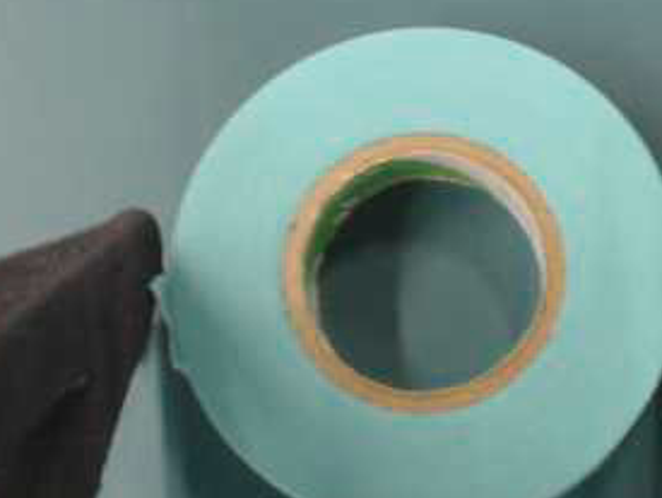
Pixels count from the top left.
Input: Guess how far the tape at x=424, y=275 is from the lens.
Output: about 17.5 cm
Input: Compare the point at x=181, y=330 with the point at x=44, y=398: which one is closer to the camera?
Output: the point at x=44, y=398
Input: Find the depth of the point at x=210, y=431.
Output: about 17.4 cm
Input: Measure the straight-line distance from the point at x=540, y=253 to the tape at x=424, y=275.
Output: about 1.6 cm
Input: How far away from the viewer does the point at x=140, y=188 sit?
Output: about 18.1 cm
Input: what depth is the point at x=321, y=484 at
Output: about 16.2 cm
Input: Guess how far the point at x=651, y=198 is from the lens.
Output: about 16.2 cm
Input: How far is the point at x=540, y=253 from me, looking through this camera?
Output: about 16.4 cm
